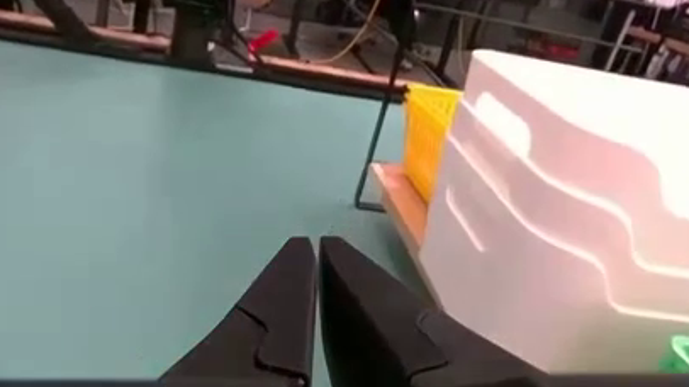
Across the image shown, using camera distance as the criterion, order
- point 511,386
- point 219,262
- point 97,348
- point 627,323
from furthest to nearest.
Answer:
point 219,262
point 97,348
point 627,323
point 511,386

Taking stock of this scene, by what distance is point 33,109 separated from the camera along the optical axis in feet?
1.655

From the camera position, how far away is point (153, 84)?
0.648 metres

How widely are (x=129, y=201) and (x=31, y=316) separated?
140 millimetres

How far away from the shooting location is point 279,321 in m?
0.071

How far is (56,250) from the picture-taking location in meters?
0.335

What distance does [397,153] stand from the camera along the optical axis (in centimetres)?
63.0

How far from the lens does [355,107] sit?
73.8 centimetres

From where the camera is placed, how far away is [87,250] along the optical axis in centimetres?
34.3

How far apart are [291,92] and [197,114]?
0.174 metres

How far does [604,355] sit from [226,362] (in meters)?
0.213

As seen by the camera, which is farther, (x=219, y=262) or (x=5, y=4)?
(x=5, y=4)

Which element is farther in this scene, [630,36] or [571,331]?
[630,36]

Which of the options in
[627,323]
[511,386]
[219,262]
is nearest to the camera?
[511,386]

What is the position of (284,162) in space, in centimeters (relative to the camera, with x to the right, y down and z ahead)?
(-6.0, -3.1, 53.9)

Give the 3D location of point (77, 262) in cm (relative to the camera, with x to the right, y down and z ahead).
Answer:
(-16.7, 4.3, 33.1)

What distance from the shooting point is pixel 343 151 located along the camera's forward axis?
0.597 meters

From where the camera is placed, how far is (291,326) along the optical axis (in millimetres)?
70

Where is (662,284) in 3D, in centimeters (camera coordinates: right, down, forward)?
(11.6, 3.3, 22.0)

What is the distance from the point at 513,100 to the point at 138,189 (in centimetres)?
29.0

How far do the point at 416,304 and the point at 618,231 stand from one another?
0.165 m

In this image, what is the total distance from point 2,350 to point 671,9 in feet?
13.889

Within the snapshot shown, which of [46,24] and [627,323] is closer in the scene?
[627,323]
